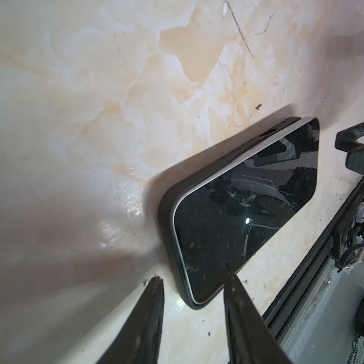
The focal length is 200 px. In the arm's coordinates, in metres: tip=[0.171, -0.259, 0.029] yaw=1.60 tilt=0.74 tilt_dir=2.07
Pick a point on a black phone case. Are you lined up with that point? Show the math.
Black phone case: pixel (166, 202)
Spot straight below the gripper: (177, 279)
Gap right in the image ~ -0.003 m
Gap up in the image ~ 0.037 m
Image right, in the arm's axes = (cos(yaw), sin(yaw)) = (cos(1.60), sin(1.60)) = (-0.029, 1.000)
Image up, in the arm's axes = (-sin(yaw), cos(yaw)) = (-1.000, -0.029)
Move = gap right * image right + gap up * image up = -0.003 * (-0.029, 1.000) + 0.037 * (-1.000, -0.029) = (-0.037, -0.004) m
Goal = tip + move = (0.171, -0.259) + (-0.037, -0.004) = (0.134, -0.263) m
Distance to move = sqrt((-0.037)**2 + (-0.004)**2) = 0.037 m
Lined up (within 0.02 m)? 0.037 >= 0.02, so no
